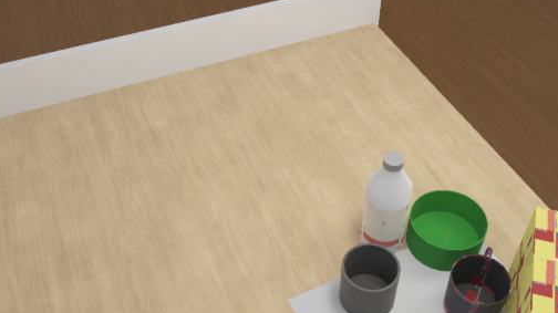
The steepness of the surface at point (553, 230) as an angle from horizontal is 0 degrees.
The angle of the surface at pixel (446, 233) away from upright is 90 degrees.
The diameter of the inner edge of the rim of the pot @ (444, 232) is 120 mm.
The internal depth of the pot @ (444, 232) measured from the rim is 53 mm.
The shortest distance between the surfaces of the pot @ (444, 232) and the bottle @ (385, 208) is 6 mm.
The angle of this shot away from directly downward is 45 degrees.
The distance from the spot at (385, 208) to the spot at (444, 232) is 165 mm.
